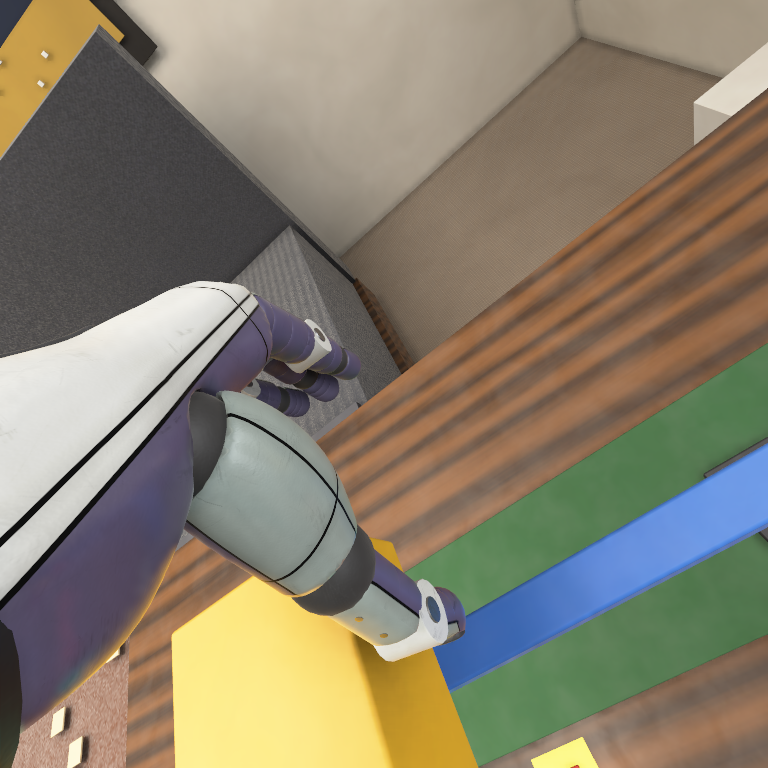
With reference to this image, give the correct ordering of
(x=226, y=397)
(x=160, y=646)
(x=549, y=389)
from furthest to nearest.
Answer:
1. (x=160, y=646)
2. (x=549, y=389)
3. (x=226, y=397)

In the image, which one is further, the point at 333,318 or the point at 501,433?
the point at 333,318

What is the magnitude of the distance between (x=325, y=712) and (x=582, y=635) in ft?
1.280

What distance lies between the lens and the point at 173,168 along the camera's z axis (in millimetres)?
1324

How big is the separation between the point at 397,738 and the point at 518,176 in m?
2.018

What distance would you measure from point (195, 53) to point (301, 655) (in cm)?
196.9

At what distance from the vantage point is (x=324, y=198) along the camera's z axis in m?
2.036

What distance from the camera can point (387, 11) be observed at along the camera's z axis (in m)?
1.614

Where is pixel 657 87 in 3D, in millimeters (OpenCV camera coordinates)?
(1018, -1104, 1581)

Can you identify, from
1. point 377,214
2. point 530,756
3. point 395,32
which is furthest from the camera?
point 377,214

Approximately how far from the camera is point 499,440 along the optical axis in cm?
56.1

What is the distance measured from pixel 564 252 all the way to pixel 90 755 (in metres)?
1.441

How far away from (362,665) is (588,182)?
184.5 cm

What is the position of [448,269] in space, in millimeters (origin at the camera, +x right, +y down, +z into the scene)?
(274, -487, 1805)

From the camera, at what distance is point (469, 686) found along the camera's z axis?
0.457 meters

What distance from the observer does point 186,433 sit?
7.1 cm

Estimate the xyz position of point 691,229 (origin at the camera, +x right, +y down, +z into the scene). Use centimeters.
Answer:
(38.4, -19.3, 53.1)

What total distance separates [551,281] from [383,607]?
1.966 ft

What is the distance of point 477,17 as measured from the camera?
1730mm

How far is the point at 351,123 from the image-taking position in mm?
1845

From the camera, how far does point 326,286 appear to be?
142.6 centimetres

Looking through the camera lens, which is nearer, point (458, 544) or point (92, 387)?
point (92, 387)

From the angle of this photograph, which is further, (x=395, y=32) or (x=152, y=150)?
(x=395, y=32)
